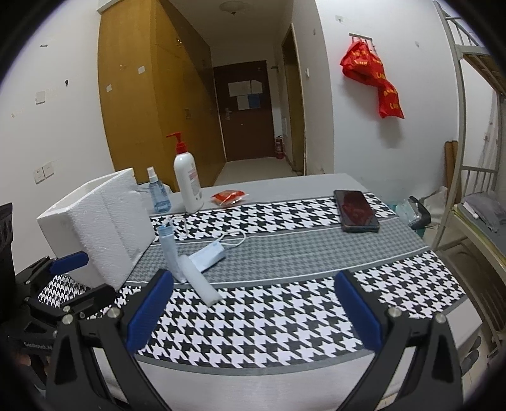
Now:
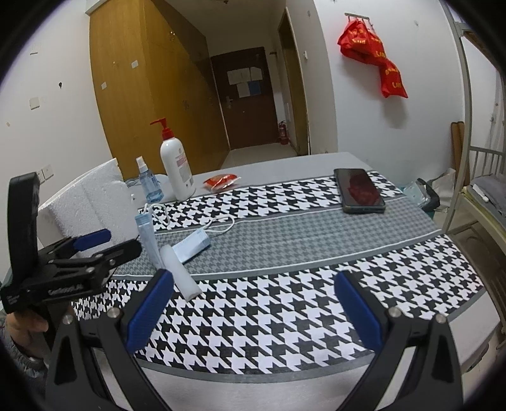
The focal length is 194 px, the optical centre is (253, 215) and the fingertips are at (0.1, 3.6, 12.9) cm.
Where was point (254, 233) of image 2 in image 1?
[265, 247]
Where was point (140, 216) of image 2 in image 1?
[163, 227]
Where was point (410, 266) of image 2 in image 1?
[400, 277]
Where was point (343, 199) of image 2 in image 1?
[343, 219]
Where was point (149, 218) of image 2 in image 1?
[172, 230]
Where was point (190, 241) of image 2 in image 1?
[207, 253]
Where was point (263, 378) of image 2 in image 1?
[283, 370]
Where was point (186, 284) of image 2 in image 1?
[206, 291]
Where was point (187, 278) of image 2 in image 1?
[207, 286]
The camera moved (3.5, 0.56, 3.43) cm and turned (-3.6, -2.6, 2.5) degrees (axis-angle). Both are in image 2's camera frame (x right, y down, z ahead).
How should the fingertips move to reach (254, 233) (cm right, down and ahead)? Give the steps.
In image 1: (265, 247)
Lens distortion: small
With the camera's turn undone = (265, 247) rotated by (3.6, 2.6, -2.5) degrees = (275, 234)
Disparity in x = 275 - 254 = 21 px
Pixels from centre = 275 - 253 = 22 px
Depth = (focal length * move right - pixels from centre * move ahead) / disparity = (194 * 3.5 - 22 * 3.43) / 21 = (679 - 75.46) / 21 = 603.54 / 21 = 28.7 cm
Right of the camera = (x - centre x) * depth / focal length = (254 - 253) * 28.7 / 194 = 0.1 cm
Down from the camera = (y - centre y) * depth / focal length = (233 - 215) * 28.7 / 194 = 2.7 cm
From the fingertips = (right, down, depth) - fingertips = (0.1, 2.7, 28.7) - (0.1, 3.6, 12.9) = (0.0, -0.9, 15.8) cm
If I closed now, would that point be between the fingertips? no
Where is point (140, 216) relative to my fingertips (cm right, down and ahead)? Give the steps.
In image 1: (163, 227)
Lens distortion: too large to triangulate
Depth ~ 22.8 cm
Right of the camera ~ -15.2 cm
Down from the camera ~ 0.1 cm
From the fingertips = (right, down, depth) - fingertips = (-15.2, 0.1, 22.8) - (0.1, 3.6, 12.9) = (-15.3, -3.5, 9.9) cm
If I closed now, would that point be between the fingertips? no
